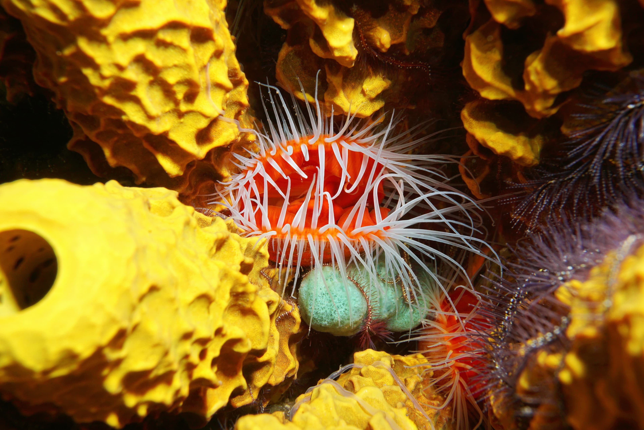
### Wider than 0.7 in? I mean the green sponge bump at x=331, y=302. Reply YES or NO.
YES

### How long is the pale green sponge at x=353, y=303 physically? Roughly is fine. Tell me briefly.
End to end, the pale green sponge at x=353, y=303 spans about 2 in.

